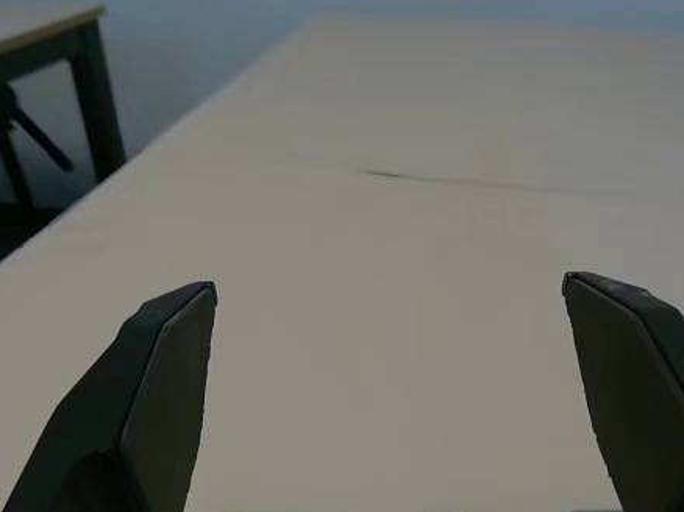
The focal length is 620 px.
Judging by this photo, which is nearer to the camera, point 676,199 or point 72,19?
point 676,199

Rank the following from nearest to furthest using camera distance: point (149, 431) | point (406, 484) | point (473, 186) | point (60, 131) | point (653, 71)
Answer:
point (149, 431), point (406, 484), point (473, 186), point (653, 71), point (60, 131)

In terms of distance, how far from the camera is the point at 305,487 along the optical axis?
0.760 feet

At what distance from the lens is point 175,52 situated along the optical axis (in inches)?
52.64

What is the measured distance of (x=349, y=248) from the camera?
15.15 inches

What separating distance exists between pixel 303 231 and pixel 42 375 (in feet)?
0.59

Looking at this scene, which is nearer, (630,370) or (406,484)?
(630,370)

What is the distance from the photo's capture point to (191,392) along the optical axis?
0.351 ft

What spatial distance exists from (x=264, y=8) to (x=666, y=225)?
956mm

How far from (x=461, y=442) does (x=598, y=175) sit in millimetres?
311

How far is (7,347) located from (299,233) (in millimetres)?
180

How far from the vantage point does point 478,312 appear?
1.082 ft

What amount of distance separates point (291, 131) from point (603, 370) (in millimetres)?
478

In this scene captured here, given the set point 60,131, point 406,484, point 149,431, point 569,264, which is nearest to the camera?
point 149,431

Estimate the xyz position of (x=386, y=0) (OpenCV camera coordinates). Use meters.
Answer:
(0.075, -0.434, 1.062)

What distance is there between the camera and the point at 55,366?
28.9 cm

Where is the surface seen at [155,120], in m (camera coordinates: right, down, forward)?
(-0.443, -0.320, 1.479)

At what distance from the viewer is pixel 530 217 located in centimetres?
42.5

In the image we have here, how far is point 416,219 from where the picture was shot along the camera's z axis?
42.1 centimetres

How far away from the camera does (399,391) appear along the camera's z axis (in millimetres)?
278

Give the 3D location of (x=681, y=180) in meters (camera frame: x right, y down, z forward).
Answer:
(0.265, -0.059, 0.480)

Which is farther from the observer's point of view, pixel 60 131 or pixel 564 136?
pixel 60 131

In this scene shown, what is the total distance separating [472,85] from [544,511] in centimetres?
54.7
